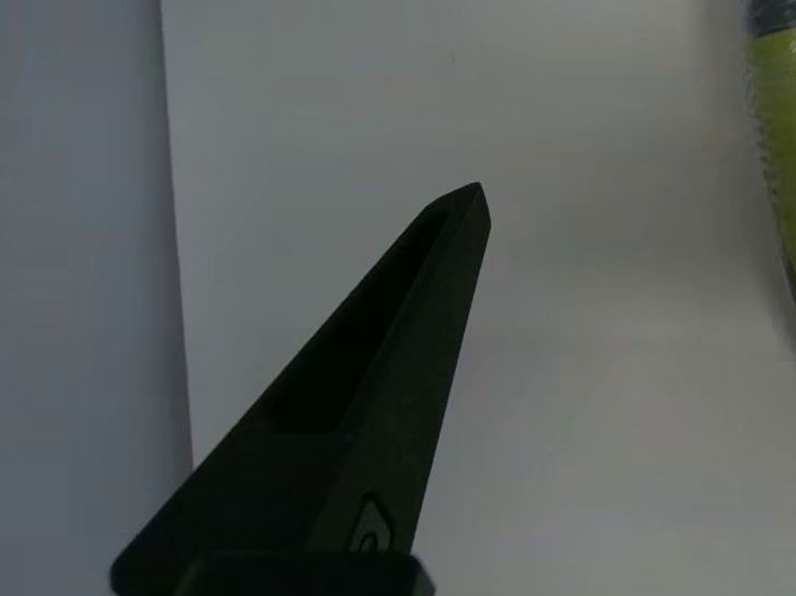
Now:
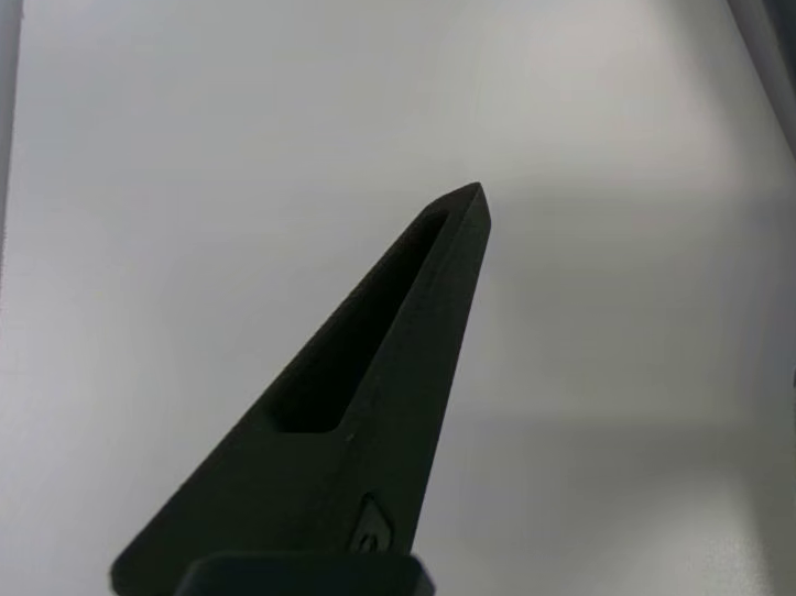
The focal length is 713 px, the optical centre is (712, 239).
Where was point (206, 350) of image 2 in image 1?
[310, 36]
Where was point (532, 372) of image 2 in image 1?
[554, 37]
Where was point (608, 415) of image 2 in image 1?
[613, 67]
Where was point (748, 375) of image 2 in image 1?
[719, 31]
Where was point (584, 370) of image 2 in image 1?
[593, 33]
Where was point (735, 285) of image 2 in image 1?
out of view
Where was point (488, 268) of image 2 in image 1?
out of view
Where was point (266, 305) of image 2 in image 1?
out of view
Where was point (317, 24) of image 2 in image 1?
out of view
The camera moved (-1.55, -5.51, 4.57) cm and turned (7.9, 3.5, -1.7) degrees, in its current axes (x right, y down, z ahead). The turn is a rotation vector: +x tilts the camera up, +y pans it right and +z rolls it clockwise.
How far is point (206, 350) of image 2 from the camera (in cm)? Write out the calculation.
Same point in image 1: (310, 36)
Lens distortion: small
Corrected for the turn = (310, 36) rotated by (-7.9, -3.5, 1.7) degrees = (269, 121)
Parallax in y = 121 - 350 = -229 px
Pixels from centre = 121 - 239 = -118 px
Depth = (focal length · move down - pixels from centre · move ahead) / parallax = (713 · (-5.51) - (-118) · 4.57) / (-229) = (-3928.63 - (-539.26)) / (-229) = -3389.37 / (-229) = 14.8 cm
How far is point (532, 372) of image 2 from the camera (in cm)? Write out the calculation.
Same point in image 1: (554, 37)
Lens distortion: small
Corrected for the turn = (554, 37) rotated by (-7.9, -3.5, 1.7) degrees = (518, 133)
Parallax in y = 133 - 372 = -239 px
Pixels from centre = 133 - 239 = -106 px
Depth = (focal length · move down - pixels from centre · move ahead) / parallax = (713 · (-5.51) - (-106) · 4.57) / (-239) = (-3928.63 - (-484.42)) / (-239) = -3444.21 / (-239) = 14.4 cm
